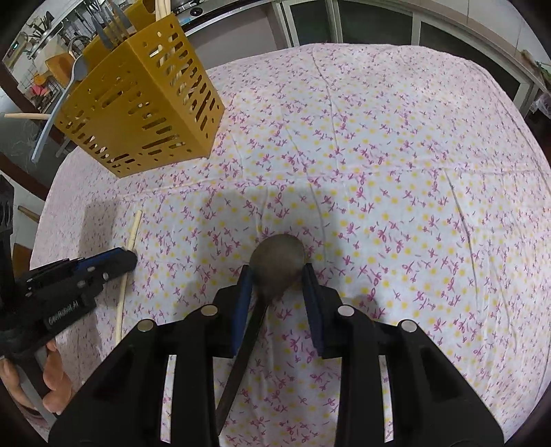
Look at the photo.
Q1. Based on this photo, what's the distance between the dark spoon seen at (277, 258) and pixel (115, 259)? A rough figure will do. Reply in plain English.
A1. The 3D distance between the dark spoon seen at (277, 258) and pixel (115, 259) comes to 129 mm.

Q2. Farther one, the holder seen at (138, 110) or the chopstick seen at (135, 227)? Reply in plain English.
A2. Of the holder seen at (138, 110) and the chopstick seen at (135, 227), the one sitting further away is the chopstick.

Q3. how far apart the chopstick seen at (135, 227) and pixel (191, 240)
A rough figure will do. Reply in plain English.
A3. As the crow flies, the chopstick seen at (135, 227) to pixel (191, 240) is 76 mm.

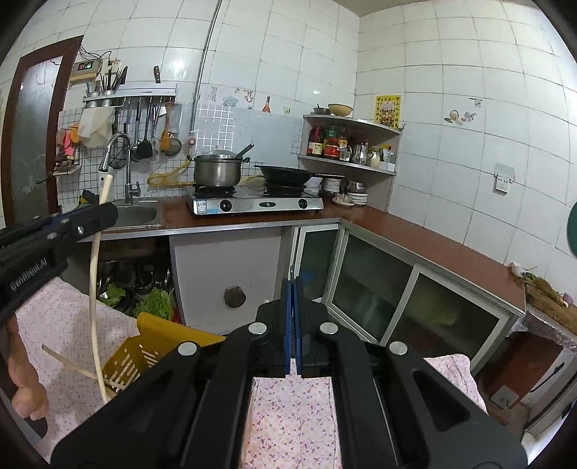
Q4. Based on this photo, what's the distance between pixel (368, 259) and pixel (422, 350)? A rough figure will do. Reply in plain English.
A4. The 3D distance between pixel (368, 259) and pixel (422, 350) comes to 585 mm.

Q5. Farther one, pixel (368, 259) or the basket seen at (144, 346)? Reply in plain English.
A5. Of pixel (368, 259) and the basket seen at (144, 346), the one sitting further away is pixel (368, 259).

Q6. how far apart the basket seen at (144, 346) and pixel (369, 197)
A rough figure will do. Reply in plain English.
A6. As the crow flies, the basket seen at (144, 346) to pixel (369, 197) is 1764 mm.

